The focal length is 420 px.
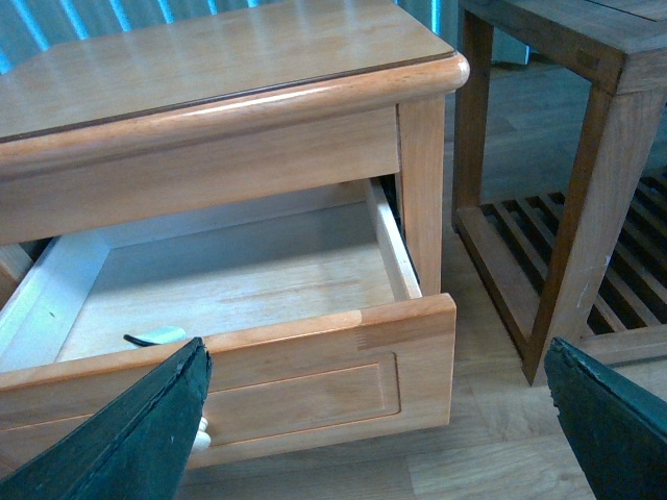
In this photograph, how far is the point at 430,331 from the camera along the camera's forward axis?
0.27 metres

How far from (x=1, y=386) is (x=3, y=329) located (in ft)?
0.42

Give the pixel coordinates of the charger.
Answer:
[157,335]

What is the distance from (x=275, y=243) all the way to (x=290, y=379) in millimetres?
254

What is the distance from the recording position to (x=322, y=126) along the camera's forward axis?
1.106 feet

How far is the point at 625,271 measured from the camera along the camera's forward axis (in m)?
0.72

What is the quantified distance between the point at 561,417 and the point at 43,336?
46.9 cm

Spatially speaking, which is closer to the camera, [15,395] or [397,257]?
[15,395]

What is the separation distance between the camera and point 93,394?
0.28 m

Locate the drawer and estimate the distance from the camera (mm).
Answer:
(303,380), 286 mm

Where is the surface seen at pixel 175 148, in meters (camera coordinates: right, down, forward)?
(-0.128, -0.086, 0.332)

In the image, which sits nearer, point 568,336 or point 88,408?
point 88,408

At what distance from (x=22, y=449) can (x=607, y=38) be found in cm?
59.2

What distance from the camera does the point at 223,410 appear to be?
0.981 ft

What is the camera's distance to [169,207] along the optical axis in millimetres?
368

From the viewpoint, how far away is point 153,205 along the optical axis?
14.35 inches

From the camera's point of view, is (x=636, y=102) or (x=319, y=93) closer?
(x=319, y=93)

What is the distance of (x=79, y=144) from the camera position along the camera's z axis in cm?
31.3

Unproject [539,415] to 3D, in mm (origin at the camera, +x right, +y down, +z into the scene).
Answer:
(306, 239, 614)
